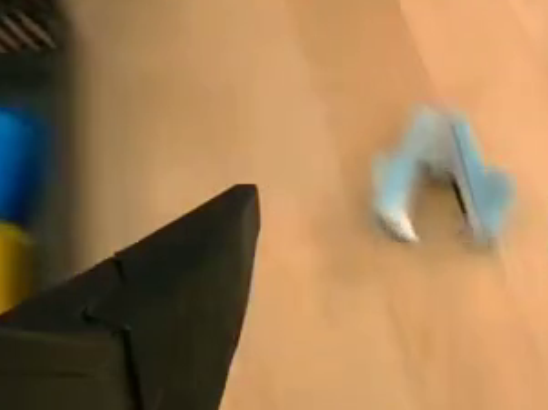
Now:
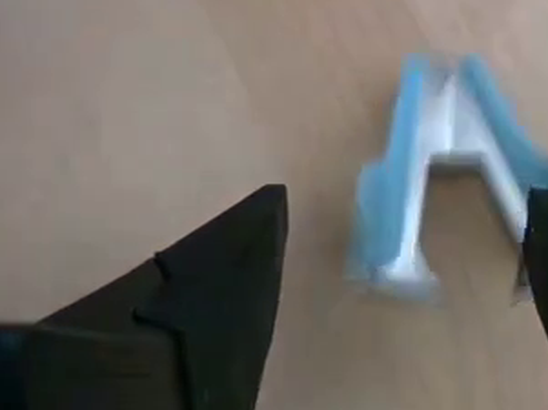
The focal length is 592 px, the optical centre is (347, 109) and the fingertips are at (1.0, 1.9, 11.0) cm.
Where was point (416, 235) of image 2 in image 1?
[406, 203]
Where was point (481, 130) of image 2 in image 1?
[454, 151]
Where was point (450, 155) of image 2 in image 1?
[435, 162]
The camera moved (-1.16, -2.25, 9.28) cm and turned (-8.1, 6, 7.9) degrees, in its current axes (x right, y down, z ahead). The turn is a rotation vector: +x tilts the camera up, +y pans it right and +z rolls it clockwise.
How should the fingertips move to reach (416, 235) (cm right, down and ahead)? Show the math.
Same point in image 1: (406, 203)
Lens distortion: small
Without the rotation = (406, 203) rotated by (8.1, -6, -7.9) degrees = (350, 114)
Parallax in y = 114 - 235 = -121 px
Pixels from centre = 114 - 109 = 5 px
Depth = (focal length * move down - pixels from centre * move ahead) / parallax = (592 * (-2.25) - 5 * 9.28) / (-121) = (-1332 - 46.4) / (-121) = -1378.4 / (-121) = 11.4 cm
Right of the camera = (x - centre x) * depth / focal length = (416 - 347) * 11.4 / 592 = 1.3 cm
Down from the camera = (y - centre y) * depth / focal length = (235 - 109) * 11.4 / 592 = 2.4 cm
From the fingertips = (right, down, depth) - fingertips = (1.3, 2.4, 11.4) - (1.0, 1.9, 11.0) = (0.3, 0.5, 0.4) cm
Between the fingers? yes
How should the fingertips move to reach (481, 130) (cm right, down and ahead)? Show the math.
Same point in image 1: (454, 151)
Lens distortion: small
Without the rotation = (454, 151) rotated by (8.1, -6, -7.9) degrees = (390, 57)
Parallax in x = 390 - 481 = -91 px
Pixels from centre = 390 - 347 = 43 px
Depth = (focal length * move right - pixels from centre * move ahead) / parallax = (592 * (-1.16) - 43 * 9.28) / (-91) = (-686.72 - 399.04) / (-91) = -1085.76 / (-91) = 11.9 cm
Right of the camera = (x - centre x) * depth / focal length = (481 - 347) * 11.9 / 592 = 2.7 cm
Down from the camera = (y - centre y) * depth / focal length = (130 - 109) * 11.9 / 592 = 0.4 cm
From the fingertips = (right, down, depth) - fingertips = (2.7, 0.4, 11.9) - (1.0, 1.9, 11.0) = (1.7, -1.5, 0.9) cm
Between the fingers? maybe
